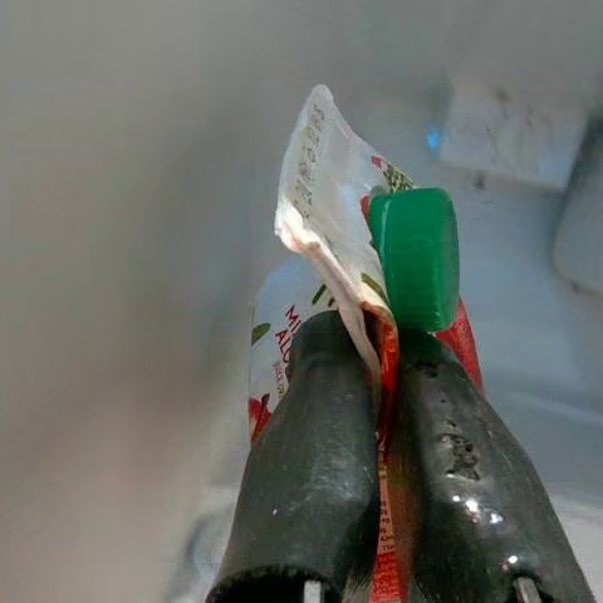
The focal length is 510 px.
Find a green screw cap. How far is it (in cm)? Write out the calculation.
Position in the image: (413, 222)
Edges: (407, 190), (432, 331)
Size in pixels = sqrt((432 - 407)**2 + (331 - 190)**2) = 143 px
Actual size ~ 2.7 cm
Depth = focal length * actual size / size in pixels = 510 * 2.7 / 143 = 9.6 cm
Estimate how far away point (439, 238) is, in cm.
9.0
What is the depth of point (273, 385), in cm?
12.9
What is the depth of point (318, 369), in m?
0.072
